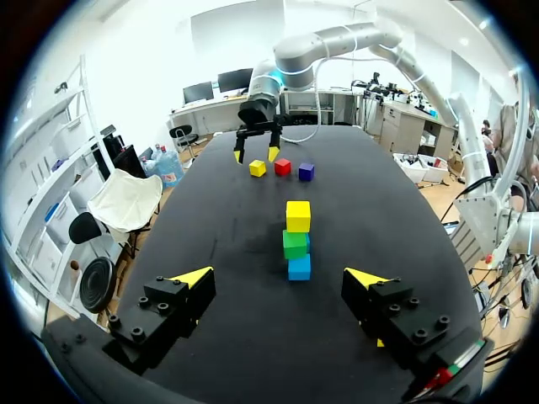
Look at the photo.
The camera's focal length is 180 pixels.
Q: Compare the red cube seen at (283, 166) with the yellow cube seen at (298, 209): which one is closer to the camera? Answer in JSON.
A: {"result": "yellow cube"}
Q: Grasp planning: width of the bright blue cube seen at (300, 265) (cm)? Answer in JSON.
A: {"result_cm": 3.0}
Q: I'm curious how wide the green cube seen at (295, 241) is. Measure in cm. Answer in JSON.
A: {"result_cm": 3.1}
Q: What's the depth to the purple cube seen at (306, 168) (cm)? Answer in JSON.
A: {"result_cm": 41.0}
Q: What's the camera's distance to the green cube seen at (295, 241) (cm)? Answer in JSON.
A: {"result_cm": 23.0}
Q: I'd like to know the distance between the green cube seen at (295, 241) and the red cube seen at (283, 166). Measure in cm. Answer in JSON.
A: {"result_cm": 24.8}
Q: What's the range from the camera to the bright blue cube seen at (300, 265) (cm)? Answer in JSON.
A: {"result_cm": 23.3}
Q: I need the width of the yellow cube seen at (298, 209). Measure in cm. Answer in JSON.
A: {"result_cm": 3.0}
